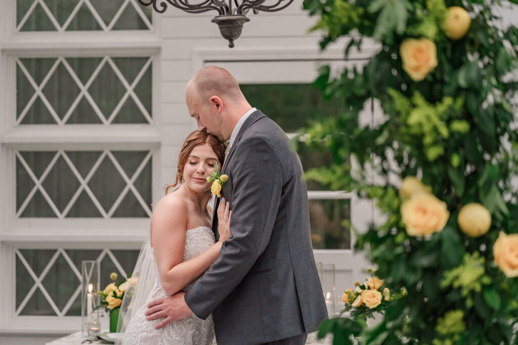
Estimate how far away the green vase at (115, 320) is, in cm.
609.7
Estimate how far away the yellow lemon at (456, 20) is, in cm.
384.9
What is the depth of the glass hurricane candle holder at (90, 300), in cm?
619.0
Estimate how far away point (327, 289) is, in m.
5.967
